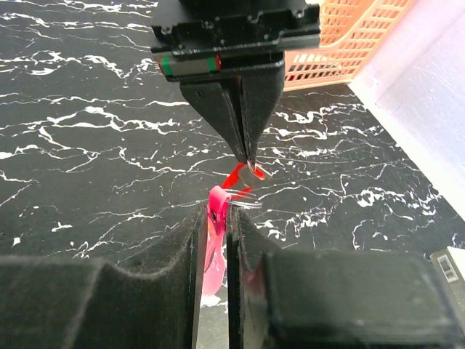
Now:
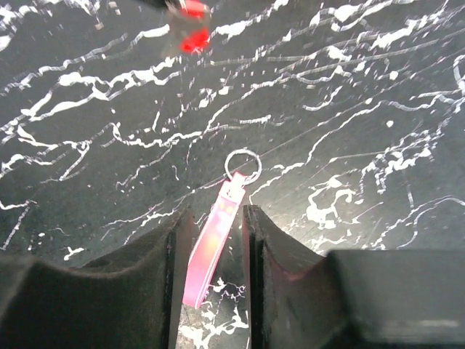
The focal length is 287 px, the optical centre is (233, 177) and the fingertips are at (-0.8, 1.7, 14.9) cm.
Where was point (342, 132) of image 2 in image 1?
[276, 196]
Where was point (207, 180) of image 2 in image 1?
[184, 201]
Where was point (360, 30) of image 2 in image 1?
[291, 144]
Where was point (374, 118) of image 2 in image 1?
[296, 193]
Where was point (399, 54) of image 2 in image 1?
[312, 163]
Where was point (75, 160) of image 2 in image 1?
[83, 162]
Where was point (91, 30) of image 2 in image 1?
[118, 87]
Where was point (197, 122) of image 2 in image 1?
[183, 164]
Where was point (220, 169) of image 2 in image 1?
[194, 197]
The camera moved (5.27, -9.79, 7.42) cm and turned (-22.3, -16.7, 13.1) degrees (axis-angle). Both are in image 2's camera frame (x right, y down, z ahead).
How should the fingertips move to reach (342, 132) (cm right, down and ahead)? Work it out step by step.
Same point in image 1: (276, 196)
Lens distortion: small
Without the rotation = (276, 196) rotated by (22.3, 16.7, -13.1) degrees = (364, 54)
Parallax in y = 54 - 132 = -78 px
Pixels from centre = 54 - 177 = -123 px
Depth = (focal length * move down - pixels from centre * move ahead) / parallax = (287 * (-9.79) - (-123) * 7.42) / (-78) = (-2809.73 - (-912.66)) / (-78) = -1897.07 / (-78) = 24.3 cm
Right of the camera = (x - centre x) * depth / focal length = (342 - 233) * 24.3 / 287 = 9.2 cm
Down from the camera = (y - centre y) * depth / focal length = (132 - 177) * 24.3 / 287 = -3.8 cm
From the fingertips = (right, down, depth) - fingertips = (9.2, -3.8, 24.3) - (-0.8, 1.7, 14.9) = (10.0, -5.5, 9.4) cm
Between the fingers? no
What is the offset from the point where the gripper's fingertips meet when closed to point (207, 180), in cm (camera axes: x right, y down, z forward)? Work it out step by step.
Same point in image 1: (184, 201)
Lens distortion: small
Without the rotation = (184, 201) rotated by (22.3, 16.7, -13.1) degrees = (262, 88)
Parallax in y = 88 - 180 = -92 px
Pixels from centre = 88 - 177 = -89 px
Depth = (focal length * move down - pixels from centre * move ahead) / parallax = (287 * (-9.79) - (-89) * 7.42) / (-92) = (-2809.73 - (-660.38)) / (-92) = -2149.35 / (-92) = 23.4 cm
Right of the camera = (x - centre x) * depth / focal length = (207 - 233) * 23.4 / 287 = -2.1 cm
Down from the camera = (y - centre y) * depth / focal length = (180 - 177) * 23.4 / 287 = 0.2 cm
From the fingertips = (right, down, depth) - fingertips = (-2.1, 0.2, 23.4) - (-0.8, 1.7, 14.9) = (-1.3, -1.5, 8.5) cm
Between the fingers? no
